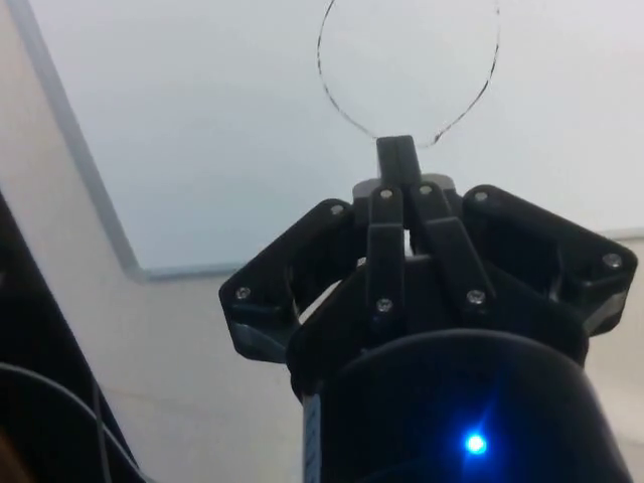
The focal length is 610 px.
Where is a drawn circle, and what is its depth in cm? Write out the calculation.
Location: (408, 70)
Edges: (319, 73), (492, 73)
Span in the image = 492 − 319 = 173 px
True span ≈ 13.3 cm
Distance = focal length × true span / span in the image = 610 × 13.3 / 173 = 46.9 cm
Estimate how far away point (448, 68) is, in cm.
47.1
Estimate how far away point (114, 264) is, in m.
0.622
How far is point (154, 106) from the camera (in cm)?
50.6
